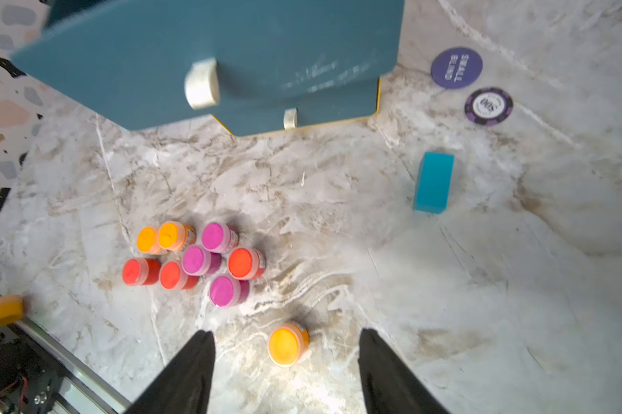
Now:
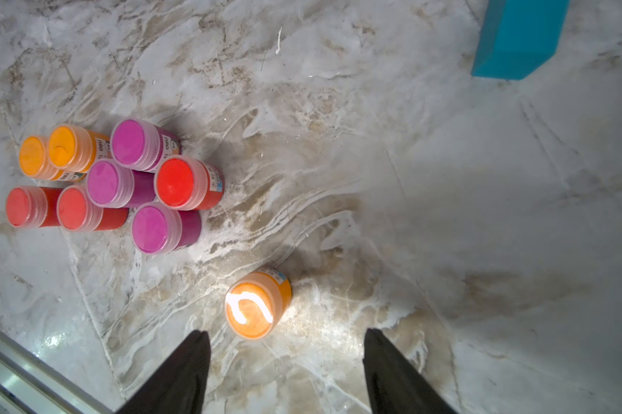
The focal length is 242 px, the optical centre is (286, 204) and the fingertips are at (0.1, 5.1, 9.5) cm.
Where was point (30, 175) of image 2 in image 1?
[143, 251]
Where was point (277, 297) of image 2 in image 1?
[300, 340]
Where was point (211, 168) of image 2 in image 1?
[260, 253]
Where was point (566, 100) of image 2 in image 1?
[464, 227]
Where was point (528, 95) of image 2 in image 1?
[444, 222]
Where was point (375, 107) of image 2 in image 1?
[360, 222]
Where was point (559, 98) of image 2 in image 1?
[460, 226]
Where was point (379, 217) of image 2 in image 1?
[364, 290]
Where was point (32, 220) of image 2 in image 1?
[139, 280]
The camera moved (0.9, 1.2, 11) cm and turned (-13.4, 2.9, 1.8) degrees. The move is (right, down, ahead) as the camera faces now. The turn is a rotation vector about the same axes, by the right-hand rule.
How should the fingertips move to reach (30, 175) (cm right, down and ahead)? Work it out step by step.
In image 1: (143, 251)
Lens distortion: small
With the camera's turn undone = (143, 251) rotated by (13.4, -2.9, -1.8) degrees = (130, 199)
Parallax in x = 130 - 30 = 100 px
Pixels from centre = 130 - 286 = -156 px
Depth = (focal length * move right - pixels from centre * move ahead) / parallax = (242 * 0.9 - (-156) * 11) / 100 = (217.8 - (-1716)) / 100 = 1933.8 / 100 = 19.3 cm
Right of the camera ~ -20.6 cm
Down from the camera ~ -2.2 cm
From the fingertips = (right, down, depth) - fingertips = (-20.6, -2.2, 19.3) - (0.1, 5.1, 9.5) = (-20.7, -7.3, 9.8) cm
Would the fingertips close on that exact spot? no
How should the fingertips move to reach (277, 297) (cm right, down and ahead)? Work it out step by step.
In image 1: (300, 340)
Lens distortion: small, but non-square pixels can throw off triangulation
Estimated depth ~ 14.2 cm
Right of the camera ~ -0.5 cm
Down from the camera ~ 5.1 cm
From the fingertips = (right, down, depth) - fingertips = (-0.5, 5.1, 14.2) - (0.1, 5.1, 9.5) = (-0.6, 0.0, 4.7) cm
Would the fingertips close on that exact spot? no
